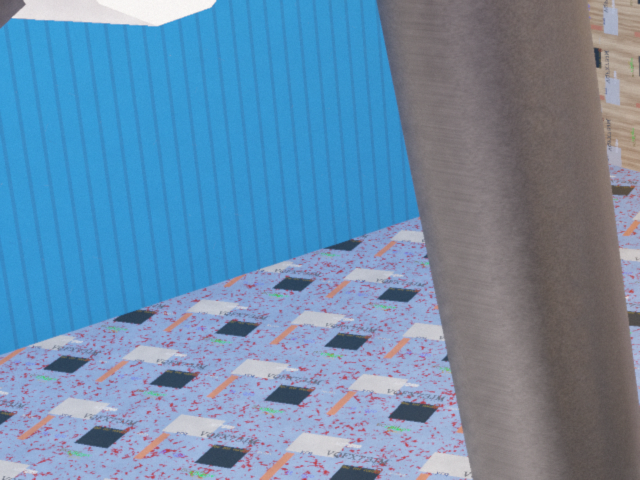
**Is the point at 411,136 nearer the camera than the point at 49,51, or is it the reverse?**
the point at 411,136

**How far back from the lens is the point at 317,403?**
3.05 m

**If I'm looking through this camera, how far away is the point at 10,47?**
3.26 m

